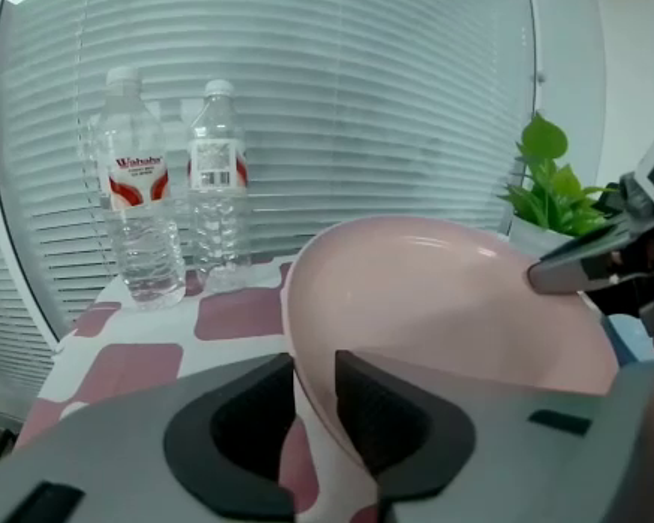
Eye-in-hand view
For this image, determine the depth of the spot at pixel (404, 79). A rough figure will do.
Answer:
Roughly 289 mm
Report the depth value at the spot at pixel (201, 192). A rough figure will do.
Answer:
Roughly 188 mm
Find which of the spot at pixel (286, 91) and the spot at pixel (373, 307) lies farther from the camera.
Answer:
The spot at pixel (286, 91)
